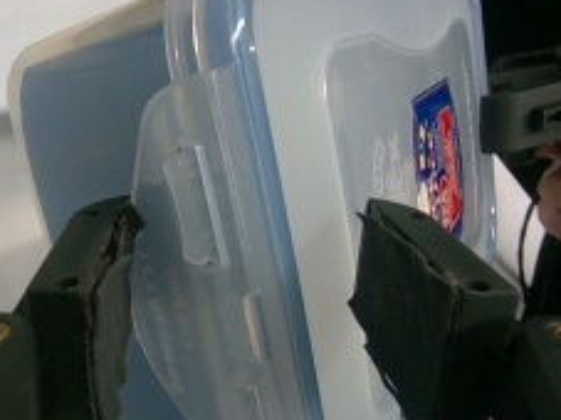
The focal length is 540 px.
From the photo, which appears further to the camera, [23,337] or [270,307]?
[270,307]

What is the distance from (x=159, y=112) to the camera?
92mm

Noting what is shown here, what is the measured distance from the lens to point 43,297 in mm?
69

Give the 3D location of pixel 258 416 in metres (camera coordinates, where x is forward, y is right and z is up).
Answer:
(0.101, -0.004, -0.039)

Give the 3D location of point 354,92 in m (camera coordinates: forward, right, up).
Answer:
(0.141, 0.018, 0.030)

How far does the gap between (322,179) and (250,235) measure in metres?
0.030

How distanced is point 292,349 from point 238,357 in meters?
0.010

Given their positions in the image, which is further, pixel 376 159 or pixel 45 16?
pixel 45 16

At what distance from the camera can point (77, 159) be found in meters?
0.126

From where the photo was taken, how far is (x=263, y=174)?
0.299 feet

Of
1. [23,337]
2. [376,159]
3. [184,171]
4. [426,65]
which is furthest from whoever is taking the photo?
[426,65]

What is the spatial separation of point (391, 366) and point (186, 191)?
0.046 metres

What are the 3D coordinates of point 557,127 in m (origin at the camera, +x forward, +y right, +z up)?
(0.236, 0.110, 0.033)

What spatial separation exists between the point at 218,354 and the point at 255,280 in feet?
0.061

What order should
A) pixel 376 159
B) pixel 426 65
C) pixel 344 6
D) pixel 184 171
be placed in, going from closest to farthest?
pixel 184 171 → pixel 344 6 → pixel 376 159 → pixel 426 65

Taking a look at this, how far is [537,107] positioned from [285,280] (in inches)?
7.00

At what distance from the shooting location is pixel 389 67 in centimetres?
17.2

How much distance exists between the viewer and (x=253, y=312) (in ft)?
0.313

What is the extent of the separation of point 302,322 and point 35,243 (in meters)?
0.101

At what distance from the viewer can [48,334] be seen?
0.069 metres

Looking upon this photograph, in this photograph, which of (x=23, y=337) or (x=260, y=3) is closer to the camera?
(x=23, y=337)

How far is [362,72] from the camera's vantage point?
148mm

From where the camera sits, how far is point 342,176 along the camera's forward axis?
130 mm
